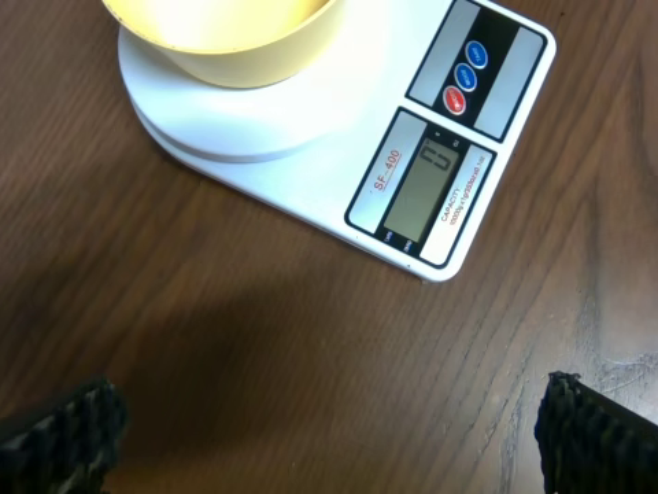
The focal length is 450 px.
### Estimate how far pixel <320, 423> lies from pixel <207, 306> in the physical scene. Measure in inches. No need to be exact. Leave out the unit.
3

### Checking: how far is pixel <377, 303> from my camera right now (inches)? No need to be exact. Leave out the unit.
9

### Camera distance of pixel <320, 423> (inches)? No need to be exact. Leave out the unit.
9

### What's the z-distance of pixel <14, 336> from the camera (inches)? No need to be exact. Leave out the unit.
10

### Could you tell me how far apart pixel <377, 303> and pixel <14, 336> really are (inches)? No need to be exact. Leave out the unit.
8

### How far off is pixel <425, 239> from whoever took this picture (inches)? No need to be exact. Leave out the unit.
9

